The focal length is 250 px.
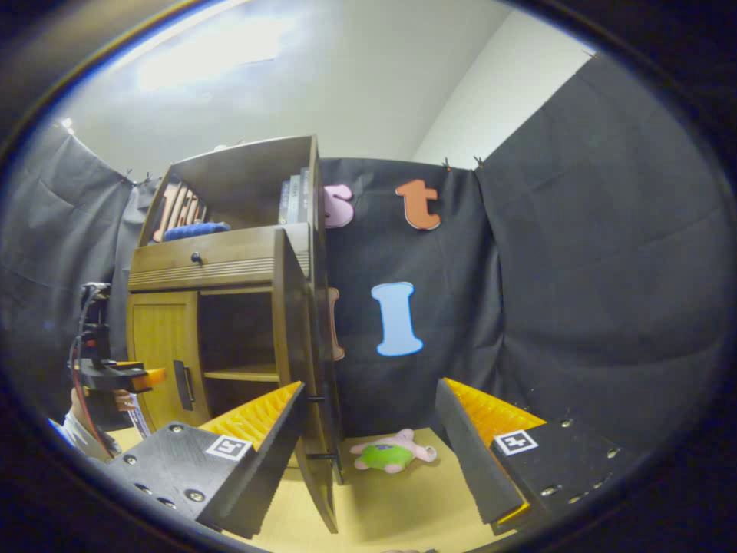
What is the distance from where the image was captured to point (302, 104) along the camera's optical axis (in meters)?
1.756

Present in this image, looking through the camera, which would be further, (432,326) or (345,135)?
(345,135)

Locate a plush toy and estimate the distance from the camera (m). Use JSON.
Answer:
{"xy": [391, 455], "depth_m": 0.464}

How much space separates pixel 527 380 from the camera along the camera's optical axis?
0.705m

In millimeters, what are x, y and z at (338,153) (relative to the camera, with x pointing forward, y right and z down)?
(2504, -341, -1614)

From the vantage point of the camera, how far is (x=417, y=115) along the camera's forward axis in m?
2.055

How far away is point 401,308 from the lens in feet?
2.947

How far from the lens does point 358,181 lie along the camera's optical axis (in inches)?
43.93

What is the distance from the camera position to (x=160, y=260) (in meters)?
0.484

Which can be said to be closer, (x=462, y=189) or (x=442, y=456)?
(x=442, y=456)

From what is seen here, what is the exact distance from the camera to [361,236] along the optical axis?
1011 mm

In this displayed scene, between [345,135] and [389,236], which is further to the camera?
[345,135]

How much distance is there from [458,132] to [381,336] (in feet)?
6.040

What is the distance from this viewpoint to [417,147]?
2.541 metres

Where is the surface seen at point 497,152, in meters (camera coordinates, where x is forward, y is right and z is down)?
(0.989, 0.661, -0.728)

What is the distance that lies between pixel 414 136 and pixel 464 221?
2.017 m

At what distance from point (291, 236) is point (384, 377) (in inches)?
24.50

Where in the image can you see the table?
[398, 514]

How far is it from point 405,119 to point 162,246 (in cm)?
261.0
